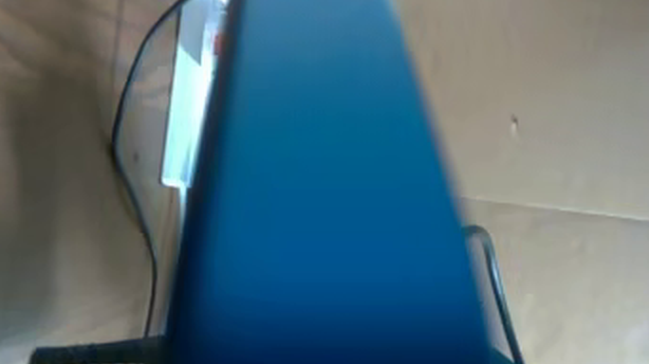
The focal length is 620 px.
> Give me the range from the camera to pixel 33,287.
Close to 343 mm.
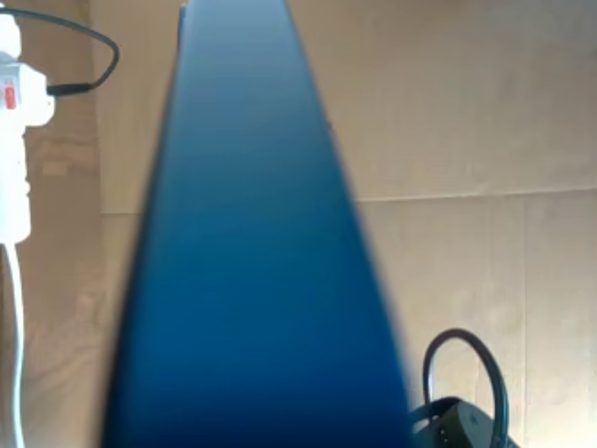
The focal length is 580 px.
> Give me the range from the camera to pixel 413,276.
Close to 931 mm.
